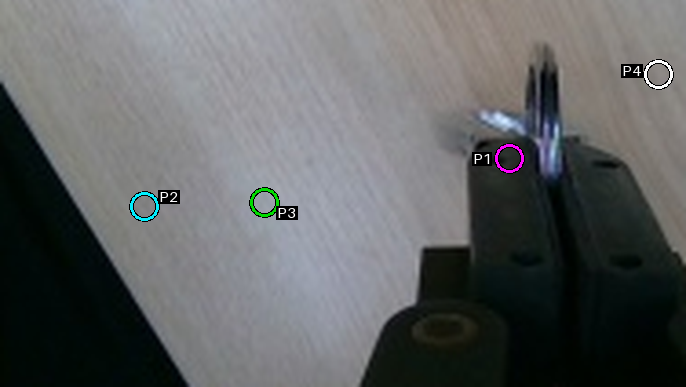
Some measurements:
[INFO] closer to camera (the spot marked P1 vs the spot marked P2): The spot marked P1
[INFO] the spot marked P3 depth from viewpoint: 0.183 m
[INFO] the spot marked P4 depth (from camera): 0.164 m
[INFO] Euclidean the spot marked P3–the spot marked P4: 0.092 m
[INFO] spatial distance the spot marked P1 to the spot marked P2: 0.102 m
